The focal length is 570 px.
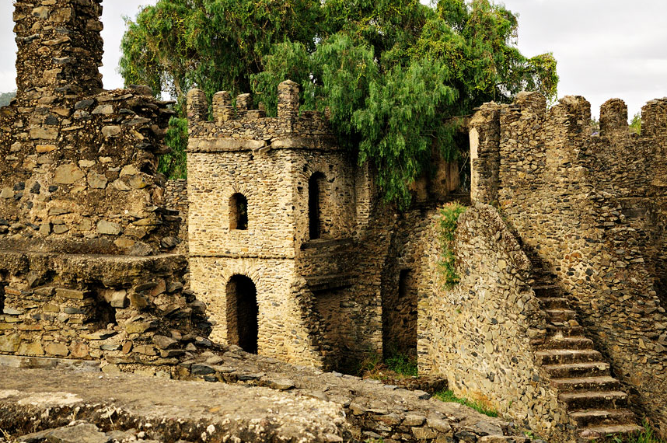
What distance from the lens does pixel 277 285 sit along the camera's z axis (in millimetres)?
16137

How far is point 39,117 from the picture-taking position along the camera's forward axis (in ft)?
22.7

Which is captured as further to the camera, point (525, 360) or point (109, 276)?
point (525, 360)

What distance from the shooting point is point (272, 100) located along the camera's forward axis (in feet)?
56.4

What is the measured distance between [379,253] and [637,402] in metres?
8.31

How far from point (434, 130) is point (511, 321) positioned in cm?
732

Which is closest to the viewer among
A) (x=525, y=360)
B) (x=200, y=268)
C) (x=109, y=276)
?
(x=109, y=276)

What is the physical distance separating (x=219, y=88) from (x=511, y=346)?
13189 millimetres

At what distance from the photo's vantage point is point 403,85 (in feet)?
51.7

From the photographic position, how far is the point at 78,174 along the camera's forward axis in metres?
6.75

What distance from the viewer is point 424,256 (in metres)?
14.8

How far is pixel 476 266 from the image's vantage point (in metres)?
12.3

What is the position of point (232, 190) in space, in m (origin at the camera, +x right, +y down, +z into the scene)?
(-2.94, -0.92, 16.73)

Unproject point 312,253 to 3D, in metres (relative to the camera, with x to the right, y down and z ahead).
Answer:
(-0.58, 0.91, 16.28)

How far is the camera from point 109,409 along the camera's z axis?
13.4 ft

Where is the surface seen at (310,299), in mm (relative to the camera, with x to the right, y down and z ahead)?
(-634, 2179, 16104)

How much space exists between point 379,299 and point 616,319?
24.3 ft

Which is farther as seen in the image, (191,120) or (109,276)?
(191,120)

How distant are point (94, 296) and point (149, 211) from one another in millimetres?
1120

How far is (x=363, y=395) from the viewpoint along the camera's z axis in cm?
623

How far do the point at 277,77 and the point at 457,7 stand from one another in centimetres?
666

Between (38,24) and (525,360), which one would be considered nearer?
(38,24)

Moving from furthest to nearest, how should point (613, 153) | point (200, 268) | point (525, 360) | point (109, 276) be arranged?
1. point (200, 268)
2. point (613, 153)
3. point (525, 360)
4. point (109, 276)
